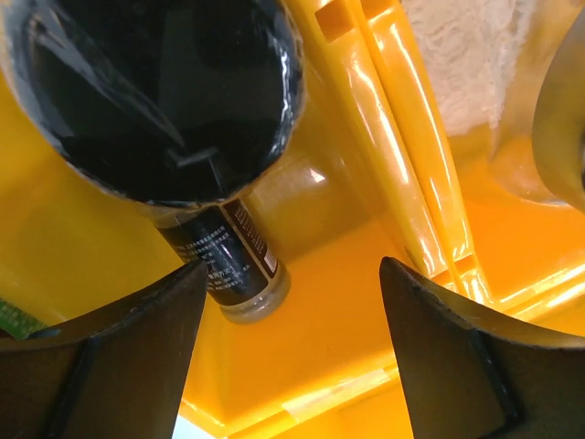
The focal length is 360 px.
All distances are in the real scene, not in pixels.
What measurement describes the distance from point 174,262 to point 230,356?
5.2 centimetres

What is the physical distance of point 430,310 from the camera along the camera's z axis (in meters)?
0.09

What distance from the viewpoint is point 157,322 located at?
9.7 centimetres

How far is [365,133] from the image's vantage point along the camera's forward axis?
3.87 inches

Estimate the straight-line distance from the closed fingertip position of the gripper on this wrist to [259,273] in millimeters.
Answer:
18

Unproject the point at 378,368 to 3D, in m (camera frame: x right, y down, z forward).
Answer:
(0.034, 0.060, 0.147)

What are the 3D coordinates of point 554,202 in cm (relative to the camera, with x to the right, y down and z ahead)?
(11.2, -0.9, 15.3)

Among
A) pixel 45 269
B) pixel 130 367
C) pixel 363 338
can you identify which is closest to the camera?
pixel 130 367

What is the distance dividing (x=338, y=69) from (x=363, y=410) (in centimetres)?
27.5

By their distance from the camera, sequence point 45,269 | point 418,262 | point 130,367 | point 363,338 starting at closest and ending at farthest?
point 130,367 → point 45,269 → point 418,262 → point 363,338

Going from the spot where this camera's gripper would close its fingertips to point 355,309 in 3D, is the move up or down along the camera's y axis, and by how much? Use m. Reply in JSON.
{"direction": "down", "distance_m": 0.023}

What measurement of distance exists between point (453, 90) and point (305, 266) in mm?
113

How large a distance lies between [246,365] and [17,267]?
0.345 feet

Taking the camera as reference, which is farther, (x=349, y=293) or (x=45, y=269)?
(x=349, y=293)

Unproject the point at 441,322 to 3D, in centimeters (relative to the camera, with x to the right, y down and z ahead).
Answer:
(3.5, 2.4, 8.5)

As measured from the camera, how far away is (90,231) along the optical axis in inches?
4.94

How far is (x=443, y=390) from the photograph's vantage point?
0.276ft

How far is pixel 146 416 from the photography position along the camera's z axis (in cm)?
9.0

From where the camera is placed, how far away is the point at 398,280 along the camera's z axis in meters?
0.12

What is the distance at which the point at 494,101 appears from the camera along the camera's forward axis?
0.16 m

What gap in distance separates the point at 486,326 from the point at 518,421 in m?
0.02

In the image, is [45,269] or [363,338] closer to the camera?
[45,269]

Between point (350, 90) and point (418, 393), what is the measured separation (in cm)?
8.7

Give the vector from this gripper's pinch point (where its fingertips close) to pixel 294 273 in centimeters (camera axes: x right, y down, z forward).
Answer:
(0.1, 1.1, 5.1)

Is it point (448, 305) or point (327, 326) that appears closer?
point (448, 305)

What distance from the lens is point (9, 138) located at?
0.370ft

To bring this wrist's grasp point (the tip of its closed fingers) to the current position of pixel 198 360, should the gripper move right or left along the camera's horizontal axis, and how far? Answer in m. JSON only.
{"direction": "left", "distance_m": 0.039}
